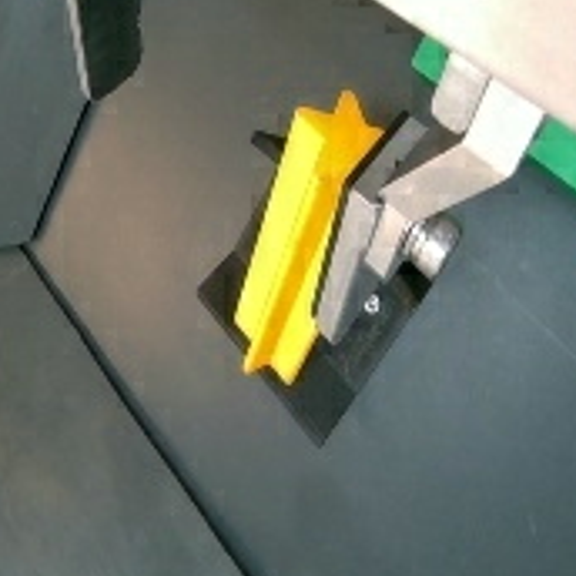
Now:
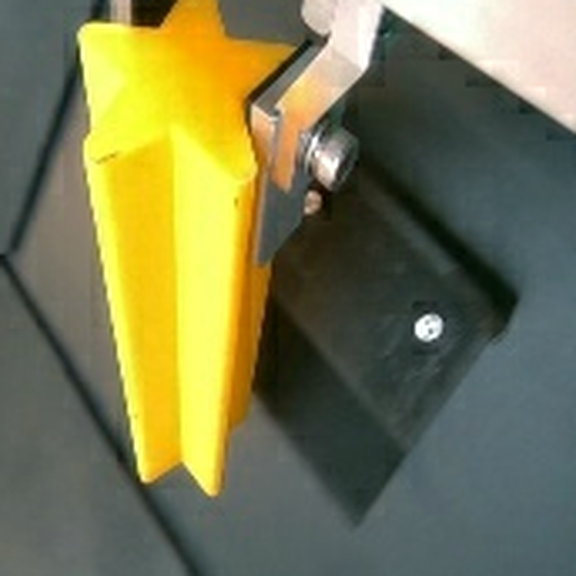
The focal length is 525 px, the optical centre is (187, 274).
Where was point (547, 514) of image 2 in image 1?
[449, 431]
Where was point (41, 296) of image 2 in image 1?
[59, 278]
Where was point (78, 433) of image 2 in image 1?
[96, 391]
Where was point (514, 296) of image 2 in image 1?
[429, 282]
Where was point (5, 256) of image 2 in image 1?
[25, 245]
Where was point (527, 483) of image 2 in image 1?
[437, 412]
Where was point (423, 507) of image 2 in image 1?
[367, 433]
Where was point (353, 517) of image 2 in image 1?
[317, 442]
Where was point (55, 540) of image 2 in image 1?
[81, 475]
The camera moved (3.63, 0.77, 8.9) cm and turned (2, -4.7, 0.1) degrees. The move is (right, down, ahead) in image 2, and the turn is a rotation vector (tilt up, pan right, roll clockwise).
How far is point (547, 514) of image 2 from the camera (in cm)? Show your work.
In image 1: (449, 431)
Lens distortion: small, but non-square pixels can throw off triangulation
Depth: about 23.6 cm
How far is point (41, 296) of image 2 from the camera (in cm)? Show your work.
In image 1: (59, 278)
Lens distortion: small
Corrected for the turn = (59, 278) rotated by (-2, 4.7, -0.1) degrees = (104, 296)
Parallax in x = 104 - 41 = 63 px
Pixels from centre = 104 - 187 = -83 px
Depth = (focal length * move right - pixels from centre * move ahead) / parallax = (525 * 3.63 - (-83) * 8.9) / 63 = (1905.75 - (-738.7)) / 63 = 2644.45 / 63 = 42.0 cm
